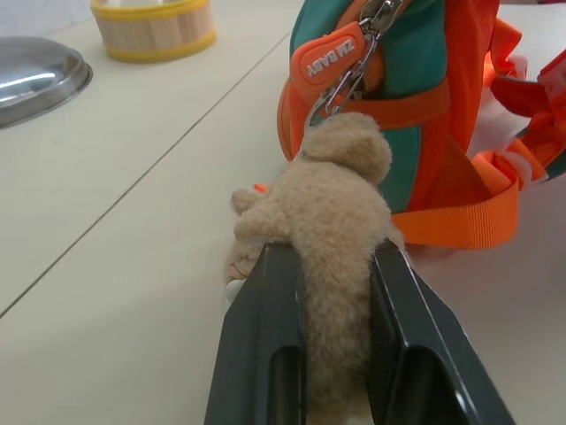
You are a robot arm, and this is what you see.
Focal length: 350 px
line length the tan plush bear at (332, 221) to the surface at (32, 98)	17.1 inches
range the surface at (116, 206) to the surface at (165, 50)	12.0 inches
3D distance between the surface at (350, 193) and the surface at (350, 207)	0.2 inches
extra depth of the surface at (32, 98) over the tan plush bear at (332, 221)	11.9 inches
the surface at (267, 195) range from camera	3.6 inches
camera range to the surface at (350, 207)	3.0 inches
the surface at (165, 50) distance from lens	18.5 inches
